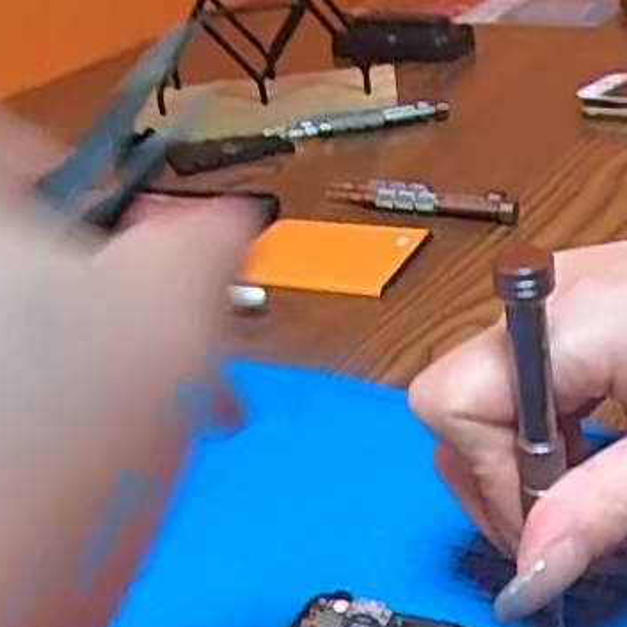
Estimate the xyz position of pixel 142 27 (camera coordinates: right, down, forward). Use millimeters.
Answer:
(-242, -407, 1480)

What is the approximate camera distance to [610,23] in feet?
2.65

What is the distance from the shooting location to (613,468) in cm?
20.5

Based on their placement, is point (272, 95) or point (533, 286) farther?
point (272, 95)

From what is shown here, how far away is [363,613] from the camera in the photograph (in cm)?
25.9

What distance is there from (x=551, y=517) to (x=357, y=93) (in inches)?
20.02

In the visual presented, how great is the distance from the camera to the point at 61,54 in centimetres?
160.1

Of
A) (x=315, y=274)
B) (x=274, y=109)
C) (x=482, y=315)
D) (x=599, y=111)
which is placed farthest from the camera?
(x=274, y=109)

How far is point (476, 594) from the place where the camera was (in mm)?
270

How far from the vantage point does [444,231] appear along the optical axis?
1.609ft

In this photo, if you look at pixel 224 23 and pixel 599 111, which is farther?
pixel 224 23

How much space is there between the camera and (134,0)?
142.5cm

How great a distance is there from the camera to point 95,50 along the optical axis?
1590mm

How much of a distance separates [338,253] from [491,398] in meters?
0.27

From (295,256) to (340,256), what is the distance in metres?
0.02

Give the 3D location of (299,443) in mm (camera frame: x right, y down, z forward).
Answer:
(-5, 43, 335)

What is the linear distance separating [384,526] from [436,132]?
39.4 centimetres

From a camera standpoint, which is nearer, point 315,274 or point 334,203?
point 315,274

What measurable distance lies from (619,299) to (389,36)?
1.959ft

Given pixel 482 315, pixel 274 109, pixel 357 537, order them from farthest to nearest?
pixel 274 109 > pixel 482 315 > pixel 357 537

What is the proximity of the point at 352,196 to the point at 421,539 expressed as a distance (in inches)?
10.67

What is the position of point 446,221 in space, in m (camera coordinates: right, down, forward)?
(0.066, -0.045, 0.497)

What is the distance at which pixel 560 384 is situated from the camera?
8.10 inches
